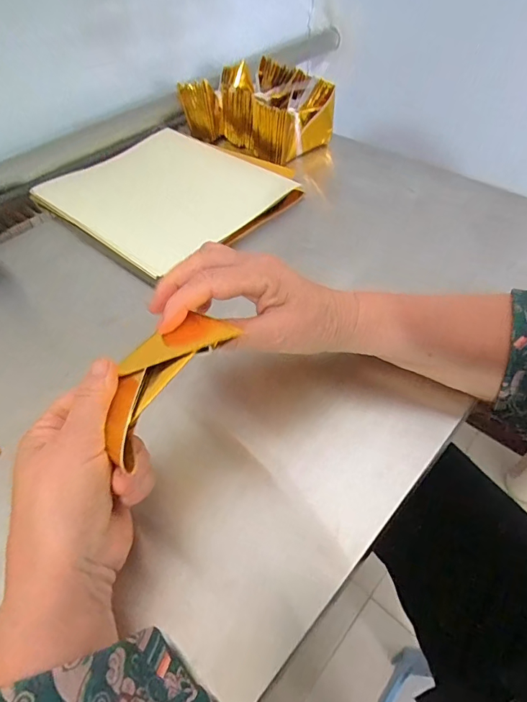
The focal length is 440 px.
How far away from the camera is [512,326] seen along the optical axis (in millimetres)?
317

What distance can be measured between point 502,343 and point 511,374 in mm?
23

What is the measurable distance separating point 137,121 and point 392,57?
0.426 m

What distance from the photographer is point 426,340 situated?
12.62 inches

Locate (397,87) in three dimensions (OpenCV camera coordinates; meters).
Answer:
(0.239, -0.472, 0.794)

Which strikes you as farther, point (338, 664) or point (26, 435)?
point (338, 664)

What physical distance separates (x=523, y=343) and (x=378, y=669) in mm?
799

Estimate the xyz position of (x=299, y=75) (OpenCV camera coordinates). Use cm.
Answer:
(4.6, -35.9, 57.8)

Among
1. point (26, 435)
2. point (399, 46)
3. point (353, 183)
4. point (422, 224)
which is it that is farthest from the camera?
point (399, 46)

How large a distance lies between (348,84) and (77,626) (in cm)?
97.2

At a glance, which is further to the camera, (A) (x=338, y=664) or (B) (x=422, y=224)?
(A) (x=338, y=664)

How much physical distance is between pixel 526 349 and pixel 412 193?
0.905 ft

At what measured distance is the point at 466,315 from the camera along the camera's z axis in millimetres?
329

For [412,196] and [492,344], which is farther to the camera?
[412,196]

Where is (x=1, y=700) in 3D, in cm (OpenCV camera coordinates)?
(-10.6, 14.1, 17.9)

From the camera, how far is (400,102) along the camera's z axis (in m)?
0.836

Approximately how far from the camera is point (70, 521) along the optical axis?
0.217 metres

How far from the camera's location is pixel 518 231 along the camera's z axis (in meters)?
0.476

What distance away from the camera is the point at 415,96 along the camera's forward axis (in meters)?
0.794

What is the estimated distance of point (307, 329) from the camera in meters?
0.304

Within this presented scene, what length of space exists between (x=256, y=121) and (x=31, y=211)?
1.003 feet

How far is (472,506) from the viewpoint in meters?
0.464

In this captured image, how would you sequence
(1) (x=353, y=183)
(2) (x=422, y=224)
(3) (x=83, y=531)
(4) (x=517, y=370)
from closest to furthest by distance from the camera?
(3) (x=83, y=531), (4) (x=517, y=370), (2) (x=422, y=224), (1) (x=353, y=183)
